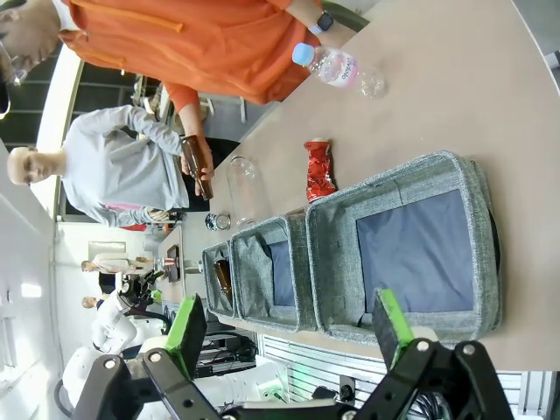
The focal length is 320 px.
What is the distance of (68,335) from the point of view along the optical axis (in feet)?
14.217

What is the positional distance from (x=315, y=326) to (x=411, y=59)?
49.2 cm

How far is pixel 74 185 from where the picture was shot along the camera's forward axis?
107.8cm

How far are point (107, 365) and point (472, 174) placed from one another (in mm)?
369

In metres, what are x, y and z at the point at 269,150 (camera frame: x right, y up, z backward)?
(-0.028, 0.176, -0.833)

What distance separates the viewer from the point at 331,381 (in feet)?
2.619

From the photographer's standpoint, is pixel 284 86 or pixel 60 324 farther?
pixel 60 324

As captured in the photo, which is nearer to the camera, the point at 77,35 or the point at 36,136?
the point at 77,35

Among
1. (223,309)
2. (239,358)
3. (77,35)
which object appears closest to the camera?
(77,35)

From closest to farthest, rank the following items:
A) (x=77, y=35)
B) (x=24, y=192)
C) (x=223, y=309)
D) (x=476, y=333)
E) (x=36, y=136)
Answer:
(x=476, y=333) → (x=77, y=35) → (x=223, y=309) → (x=24, y=192) → (x=36, y=136)

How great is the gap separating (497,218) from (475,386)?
0.332 m

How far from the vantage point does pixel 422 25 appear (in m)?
0.405

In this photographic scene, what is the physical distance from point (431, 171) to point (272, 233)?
452 millimetres

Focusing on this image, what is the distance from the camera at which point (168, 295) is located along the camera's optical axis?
8.816ft

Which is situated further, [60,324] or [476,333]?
[60,324]

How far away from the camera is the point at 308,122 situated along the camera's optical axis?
0.683 meters

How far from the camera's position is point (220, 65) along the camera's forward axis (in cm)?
67.6

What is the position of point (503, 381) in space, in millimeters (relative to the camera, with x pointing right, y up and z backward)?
(386, -288, -389)

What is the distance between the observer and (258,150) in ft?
2.936

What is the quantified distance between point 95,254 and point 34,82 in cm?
354.6

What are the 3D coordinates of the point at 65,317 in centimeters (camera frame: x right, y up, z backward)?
(-374.5, -177.2, -437.6)

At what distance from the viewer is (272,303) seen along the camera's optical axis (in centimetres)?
78.6

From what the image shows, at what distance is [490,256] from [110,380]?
35.0 cm
